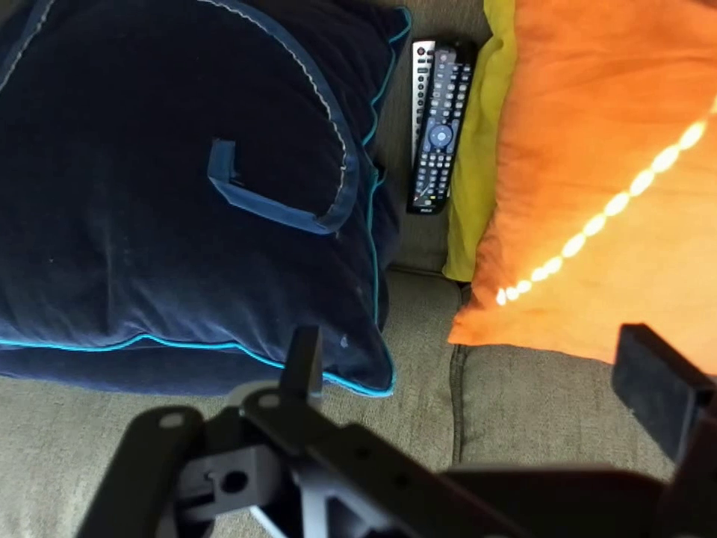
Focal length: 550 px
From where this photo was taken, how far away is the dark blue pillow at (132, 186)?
around 39.3 cm
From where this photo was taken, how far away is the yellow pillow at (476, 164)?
around 63.3 cm
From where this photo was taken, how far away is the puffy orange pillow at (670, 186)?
around 44.5 cm
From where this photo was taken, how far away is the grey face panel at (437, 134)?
around 63.0 cm
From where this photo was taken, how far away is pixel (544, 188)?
around 48.6 cm
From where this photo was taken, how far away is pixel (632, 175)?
around 44.8 cm
